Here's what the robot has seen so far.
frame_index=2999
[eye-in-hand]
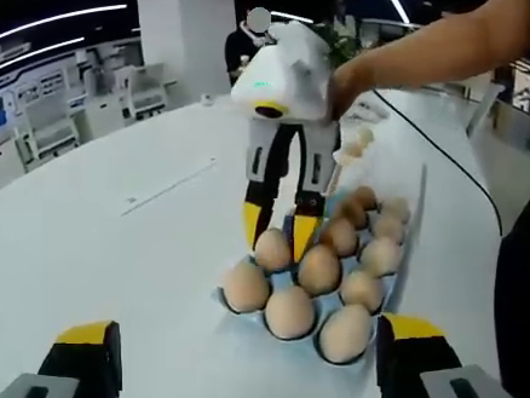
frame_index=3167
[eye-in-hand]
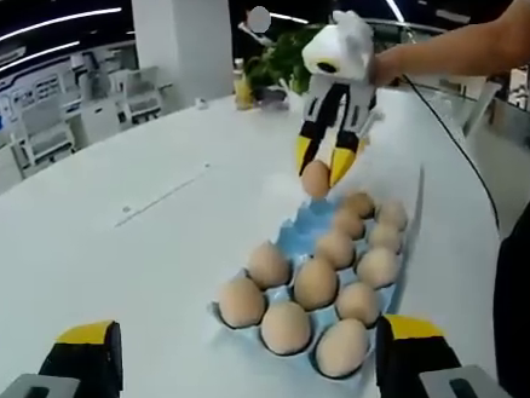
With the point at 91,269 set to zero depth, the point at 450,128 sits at 47.5 cm.
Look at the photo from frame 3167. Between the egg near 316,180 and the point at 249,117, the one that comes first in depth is the egg near 316,180.
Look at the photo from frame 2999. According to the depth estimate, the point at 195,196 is 41.5 cm from the camera.
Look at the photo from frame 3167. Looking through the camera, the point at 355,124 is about 28.0 cm away.
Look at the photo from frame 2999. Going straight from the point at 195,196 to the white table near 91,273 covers 20.8 cm.
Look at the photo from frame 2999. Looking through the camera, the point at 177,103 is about 285.1 cm away.
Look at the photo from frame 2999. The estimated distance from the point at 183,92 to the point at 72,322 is 312.8 cm.
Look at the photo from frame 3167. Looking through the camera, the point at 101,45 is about 360.5 cm away.
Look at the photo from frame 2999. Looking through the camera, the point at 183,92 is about 286.1 cm away.
